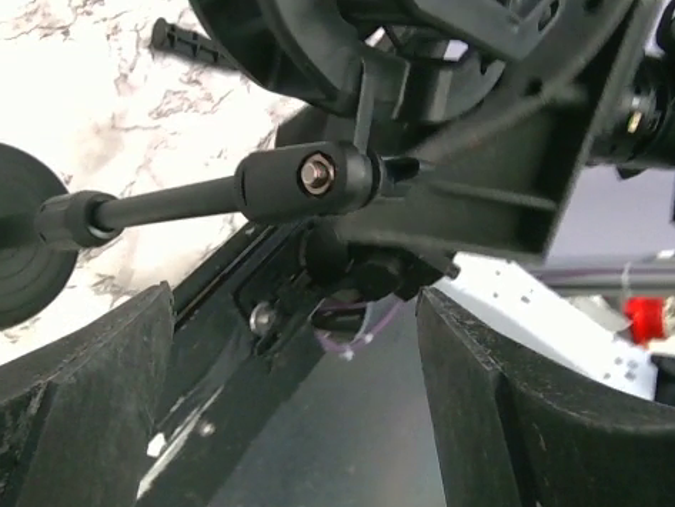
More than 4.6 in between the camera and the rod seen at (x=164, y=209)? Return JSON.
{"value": true}
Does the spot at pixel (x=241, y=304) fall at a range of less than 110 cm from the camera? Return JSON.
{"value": true}
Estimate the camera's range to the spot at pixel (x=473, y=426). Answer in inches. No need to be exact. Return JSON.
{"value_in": 4}
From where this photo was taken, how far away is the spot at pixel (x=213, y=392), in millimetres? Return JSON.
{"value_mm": 440}
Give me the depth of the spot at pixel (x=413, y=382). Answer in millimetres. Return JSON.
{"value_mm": 655}
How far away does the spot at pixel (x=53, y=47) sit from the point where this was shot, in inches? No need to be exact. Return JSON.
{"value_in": 14}
